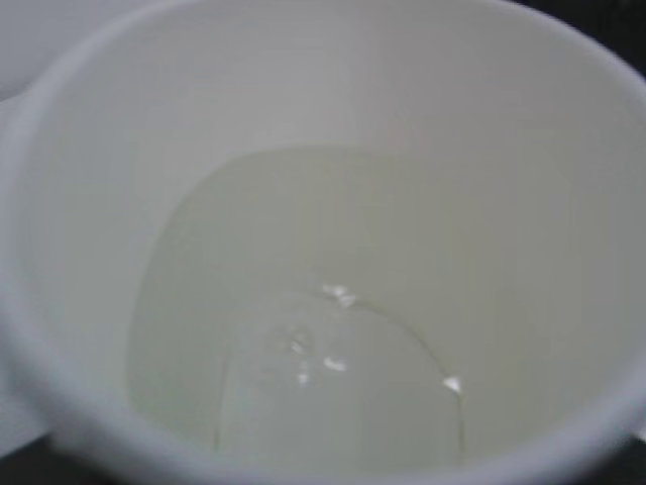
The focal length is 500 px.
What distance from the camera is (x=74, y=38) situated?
1.393 ft

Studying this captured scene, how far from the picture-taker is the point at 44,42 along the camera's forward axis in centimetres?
40.4
